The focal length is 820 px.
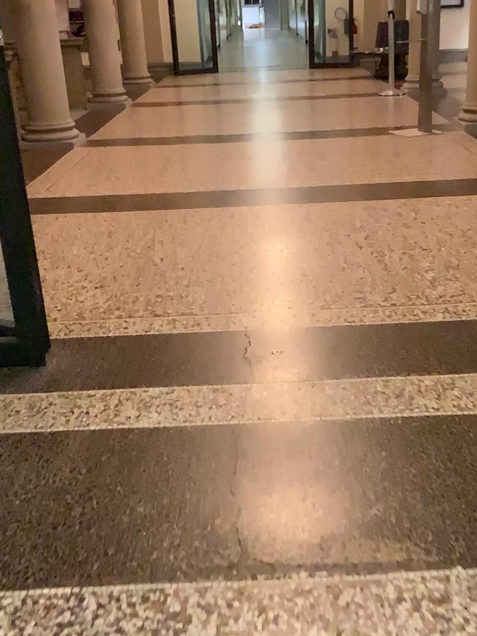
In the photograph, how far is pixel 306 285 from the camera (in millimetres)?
3778

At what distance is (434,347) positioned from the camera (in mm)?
3060

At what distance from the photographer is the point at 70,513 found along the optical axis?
217cm

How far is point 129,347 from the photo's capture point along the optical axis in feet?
10.5

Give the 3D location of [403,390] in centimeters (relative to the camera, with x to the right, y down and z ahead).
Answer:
(55, 24, 275)

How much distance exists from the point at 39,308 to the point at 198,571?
5.36ft

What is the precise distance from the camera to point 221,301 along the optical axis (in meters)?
3.65

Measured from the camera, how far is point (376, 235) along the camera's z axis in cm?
448

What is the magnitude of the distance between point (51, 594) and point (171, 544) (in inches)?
12.0

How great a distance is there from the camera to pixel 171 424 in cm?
262

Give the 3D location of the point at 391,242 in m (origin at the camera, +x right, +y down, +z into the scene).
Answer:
(0.81, -0.40, 4.33)

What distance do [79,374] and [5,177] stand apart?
2.41 feet

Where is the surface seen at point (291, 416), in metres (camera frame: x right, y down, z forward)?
(0.17, 0.32, 2.63)

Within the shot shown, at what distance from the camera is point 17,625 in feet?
5.90

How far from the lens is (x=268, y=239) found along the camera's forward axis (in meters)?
4.51
